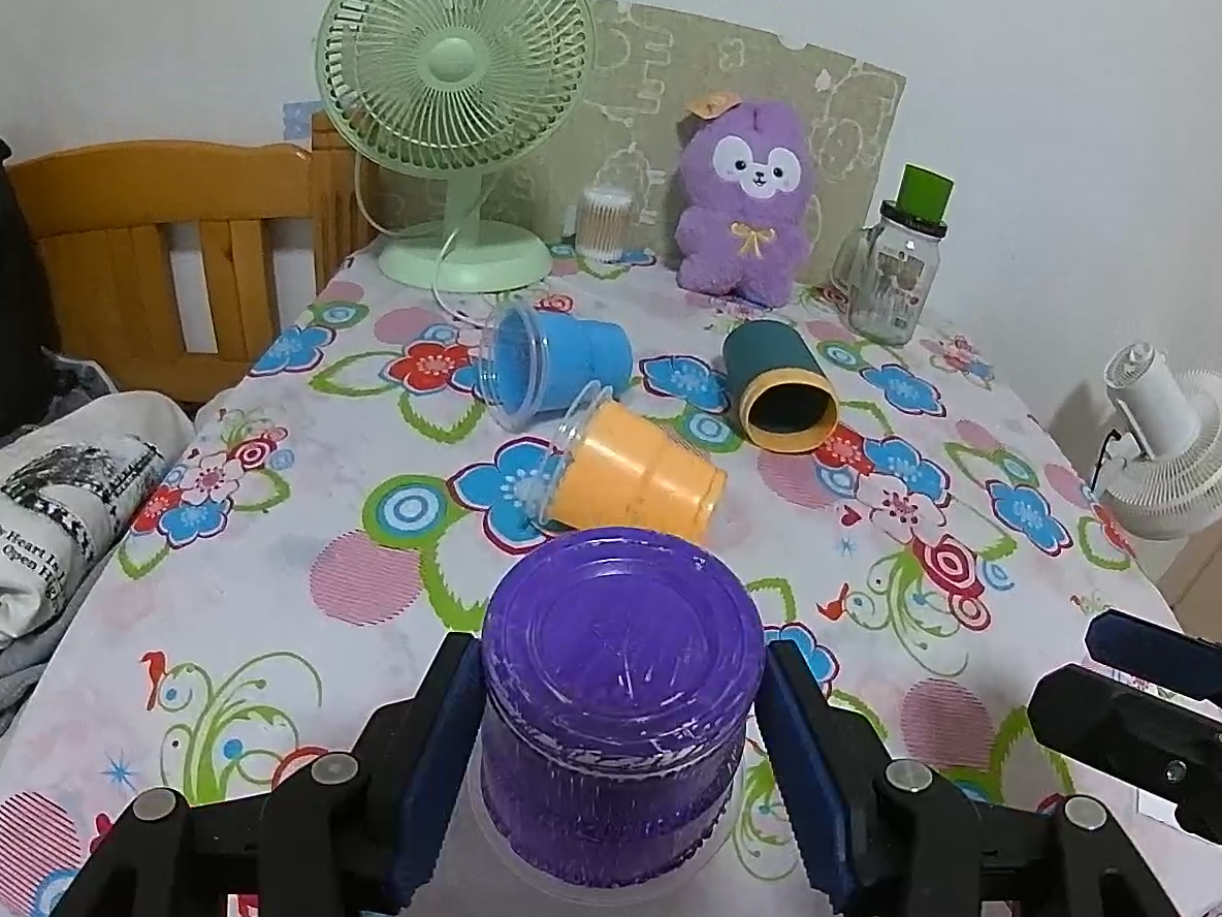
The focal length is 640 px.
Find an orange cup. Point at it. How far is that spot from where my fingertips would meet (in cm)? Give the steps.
Where the fingertips would meet: pixel (612, 647), depth ≈ 13.1 cm
Orange cup: pixel (617, 468), depth ≈ 28.9 cm
Forward = object depth - fingertip depth = 28.9 - 13.1 = 15.8 cm
Right of the fingertips ≈ 0.2 cm
Down from the fingertips ≈ -4.1 cm
Straight-line distance = √(forward² + right² + down²) = √(15.8² + 0.2² + (-4.1)²) = 16.3 cm
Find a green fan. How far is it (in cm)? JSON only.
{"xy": [456, 44], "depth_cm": 36.8}
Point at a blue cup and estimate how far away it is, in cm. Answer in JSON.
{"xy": [537, 361], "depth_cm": 35.6}
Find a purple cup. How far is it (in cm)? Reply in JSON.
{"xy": [622, 645], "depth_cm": 11.1}
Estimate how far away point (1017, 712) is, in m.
0.272
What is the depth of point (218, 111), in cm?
54.0
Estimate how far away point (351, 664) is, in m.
0.247
